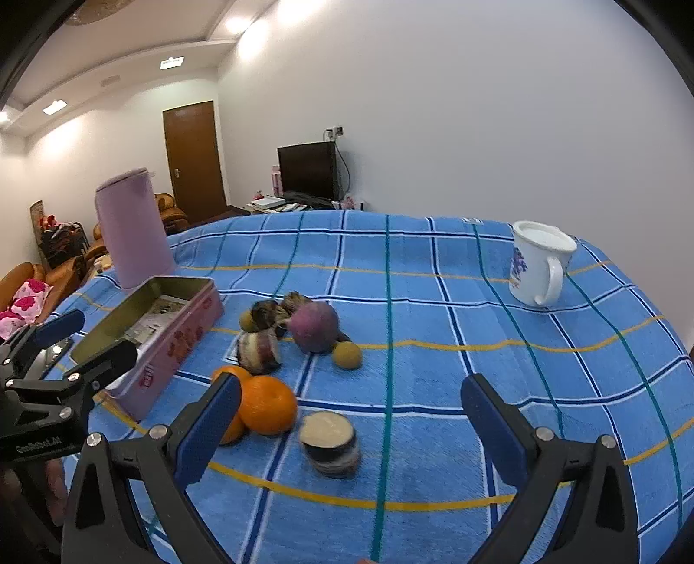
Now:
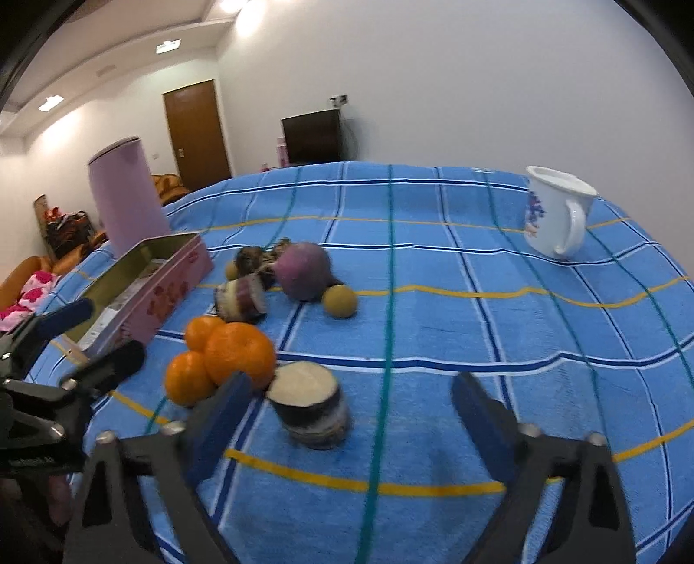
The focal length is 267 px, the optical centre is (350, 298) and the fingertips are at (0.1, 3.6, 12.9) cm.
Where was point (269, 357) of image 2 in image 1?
[293, 406]
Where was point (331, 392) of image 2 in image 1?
[350, 436]
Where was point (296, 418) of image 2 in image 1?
[324, 456]
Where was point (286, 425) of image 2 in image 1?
[313, 461]
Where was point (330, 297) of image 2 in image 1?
[340, 352]
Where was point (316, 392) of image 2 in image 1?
[339, 436]
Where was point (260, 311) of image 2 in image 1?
[278, 362]
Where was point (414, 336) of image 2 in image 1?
[410, 386]
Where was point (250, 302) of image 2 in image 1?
[270, 355]
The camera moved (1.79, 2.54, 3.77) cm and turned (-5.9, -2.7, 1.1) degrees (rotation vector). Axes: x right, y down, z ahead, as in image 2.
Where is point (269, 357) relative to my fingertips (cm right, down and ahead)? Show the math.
In image 1: (293, 406)
Lens distortion: small
With the camera's turn undone = (293, 406) rotated by (5.9, 2.7, -1.1) degrees = (310, 375)
Shift in x = 310 - 269 = 41 px
Pixels from centre = 310 - 350 = -40 px
Depth = (focal length × move right - pixels from centre × move ahead) / shift = (267 × 1.79 - (-40) × 3.77) / 41 = (477.93 - (-150.8)) / 41 = 628.73 / 41 = 15.3 cm
Right of the camera ≈ -4.9 cm
Down from the camera ≈ 3.5 cm
Offset = (right, down, depth) - fingertips = (-4.9, 3.5, 15.3) - (0.1, 3.6, 12.9) = (-5.0, -0.1, 2.4) cm
If I closed now, would that point be between the fingertips? no
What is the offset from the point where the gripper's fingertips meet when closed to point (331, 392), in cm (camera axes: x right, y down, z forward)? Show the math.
In image 1: (350, 436)
Lens distortion: small
With the camera's turn undone = (350, 436) rotated by (5.9, 2.7, -1.1) degrees = (365, 403)
Shift in x = 365 - 331 = 34 px
Pixels from centre = 365 - 350 = 15 px
Depth = (focal length × move right - pixels from centre × move ahead) / shift = (267 × 1.79 - 15 × 3.77) / 34 = (477.93 - 56.55) / 34 = 421.38 / 34 = 12.4 cm
Right of the camera = (x - centre x) × depth / focal length = (331 - 350) × 12.4 / 267 = -0.9 cm
Down from the camera = (y - centre y) × depth / focal length = (392 - 298) × 12.4 / 267 = 4.4 cm
Offset = (right, down, depth) - fingertips = (-0.9, 4.4, 12.4) - (0.1, 3.6, 12.9) = (-1.0, 0.8, -0.5) cm
If I closed now, would that point be between the fingertips? yes
